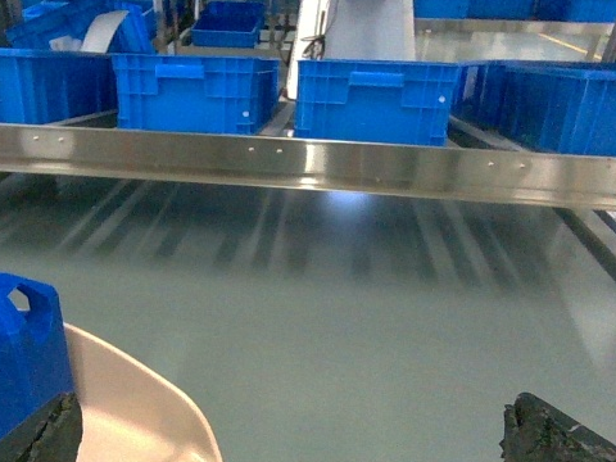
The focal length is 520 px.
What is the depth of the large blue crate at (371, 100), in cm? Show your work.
True size: about 31.2 cm
Edges: (298, 96), (449, 105)
Size in the image = sqrt((449 - 298)^2 + (105 - 96)^2) = 151 px
Distance from the camera = focal length * true size / size in the image = 520 * 31.2 / 151 = 107.4 cm
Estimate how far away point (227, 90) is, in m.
1.108
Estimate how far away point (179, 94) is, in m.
1.124
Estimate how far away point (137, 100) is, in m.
1.153
